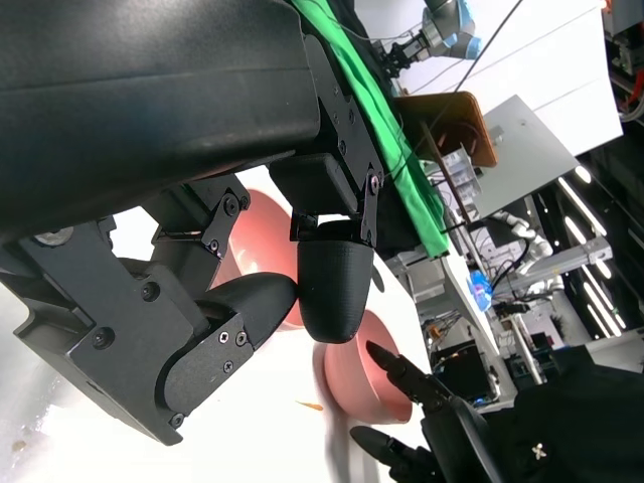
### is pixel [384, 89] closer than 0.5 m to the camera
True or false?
false

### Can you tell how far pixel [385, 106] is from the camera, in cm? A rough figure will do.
109 cm

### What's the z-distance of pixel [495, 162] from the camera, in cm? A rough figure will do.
117 cm

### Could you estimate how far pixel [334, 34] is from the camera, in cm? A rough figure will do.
83 cm

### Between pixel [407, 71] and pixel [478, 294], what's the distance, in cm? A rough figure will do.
105 cm

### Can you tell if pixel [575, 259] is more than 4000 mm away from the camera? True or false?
false

